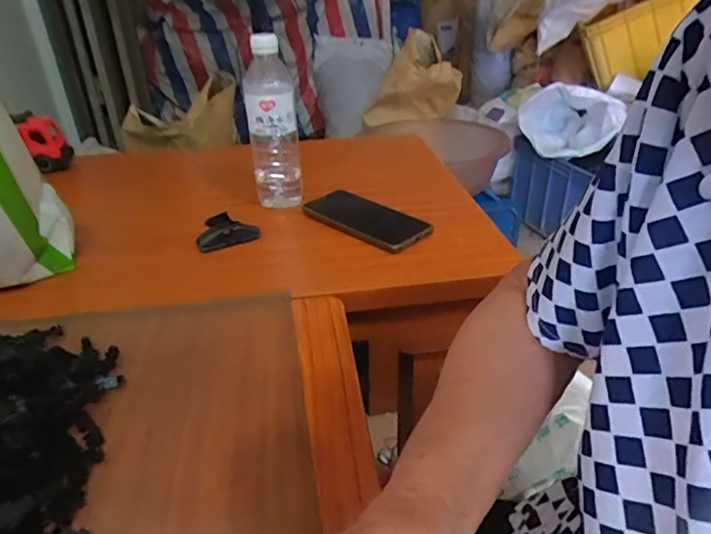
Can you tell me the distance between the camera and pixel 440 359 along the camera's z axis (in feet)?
2.043

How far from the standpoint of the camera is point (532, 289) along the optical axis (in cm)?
34.5

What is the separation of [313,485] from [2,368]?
24.9 centimetres

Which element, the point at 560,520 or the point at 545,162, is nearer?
the point at 560,520

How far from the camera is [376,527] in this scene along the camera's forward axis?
21.7cm

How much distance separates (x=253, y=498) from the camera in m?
0.335

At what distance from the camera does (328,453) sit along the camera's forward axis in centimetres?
36.4

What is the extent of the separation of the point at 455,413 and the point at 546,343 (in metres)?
0.091

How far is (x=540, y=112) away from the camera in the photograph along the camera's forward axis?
1932 mm

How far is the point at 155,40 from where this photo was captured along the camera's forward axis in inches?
88.09

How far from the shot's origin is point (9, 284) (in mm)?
529

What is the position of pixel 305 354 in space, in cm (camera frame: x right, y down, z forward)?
(-4.3, 7.5, 44.5)

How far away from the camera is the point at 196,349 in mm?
456

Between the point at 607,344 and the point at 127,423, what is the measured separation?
0.329 meters

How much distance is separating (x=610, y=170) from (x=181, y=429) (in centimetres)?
32.9

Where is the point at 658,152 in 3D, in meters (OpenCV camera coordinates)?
(0.139, -0.052, 0.239)

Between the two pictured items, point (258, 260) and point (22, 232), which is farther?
point (258, 260)

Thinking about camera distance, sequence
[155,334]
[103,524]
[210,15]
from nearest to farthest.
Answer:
[103,524]
[155,334]
[210,15]

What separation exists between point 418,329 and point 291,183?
10.35 inches

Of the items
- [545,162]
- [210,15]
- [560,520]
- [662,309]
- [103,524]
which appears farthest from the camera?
[210,15]

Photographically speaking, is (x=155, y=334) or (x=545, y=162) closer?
(x=155, y=334)

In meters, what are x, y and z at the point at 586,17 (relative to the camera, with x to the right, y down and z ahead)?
(0.974, -1.051, 2.208)

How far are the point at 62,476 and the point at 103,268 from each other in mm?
296
